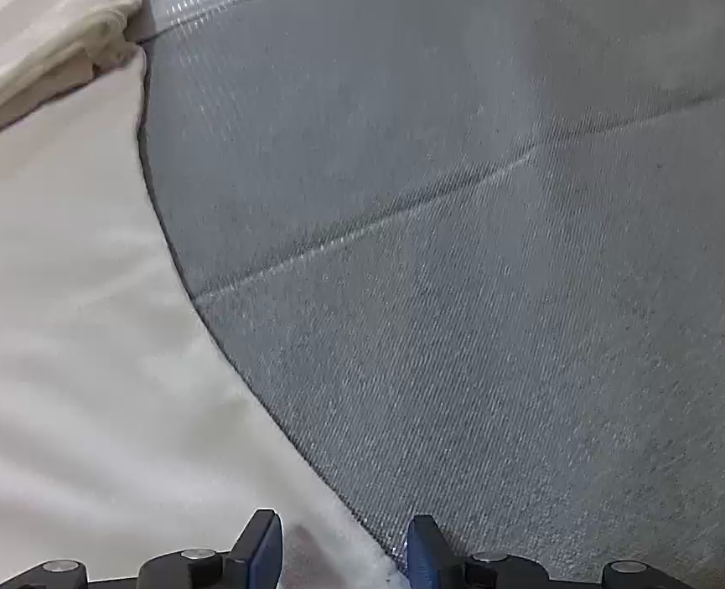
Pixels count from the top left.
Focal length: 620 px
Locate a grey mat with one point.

<603, 239>

